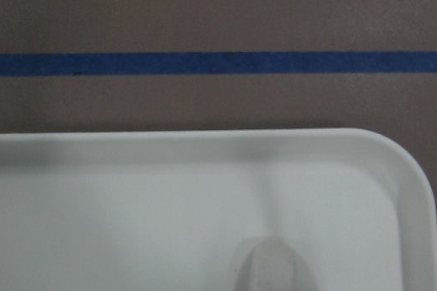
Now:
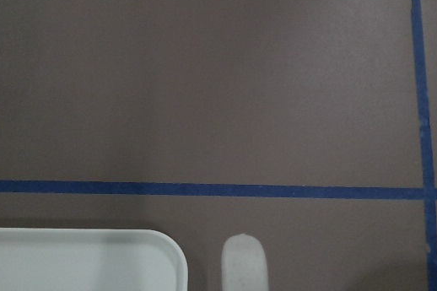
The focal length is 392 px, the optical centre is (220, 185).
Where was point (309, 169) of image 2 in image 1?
out of view
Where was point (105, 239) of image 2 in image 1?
[255, 155]
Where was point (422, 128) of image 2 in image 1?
out of view
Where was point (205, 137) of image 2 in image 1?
out of view
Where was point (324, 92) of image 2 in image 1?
out of view
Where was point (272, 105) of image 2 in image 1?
out of view
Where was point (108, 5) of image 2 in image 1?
out of view
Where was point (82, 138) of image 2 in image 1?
out of view
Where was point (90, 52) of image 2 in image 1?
out of view
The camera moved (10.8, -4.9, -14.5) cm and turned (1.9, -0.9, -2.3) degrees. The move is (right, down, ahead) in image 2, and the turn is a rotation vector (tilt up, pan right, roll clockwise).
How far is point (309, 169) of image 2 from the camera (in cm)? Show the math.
In image 1: out of view, so can't triangulate
Depth: about 32.5 cm
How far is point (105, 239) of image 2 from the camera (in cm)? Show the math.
In image 1: (255, 155)
Lens distortion: small
Corrected for the turn = (255, 155) rotated by (-1.9, 0.9, 2.3) degrees = (262, 170)
Disparity in x = 262 - 105 = 157 px
Pixels from centre = 262 - 220 = 42 px
Depth = (focal length * move right - pixels from centre * move ahead) / disparity = (392 * 10.8 - 42 * (-14.5)) / 157 = (4233.6 - (-609)) / 157 = 4842.6 / 157 = 30.8 cm
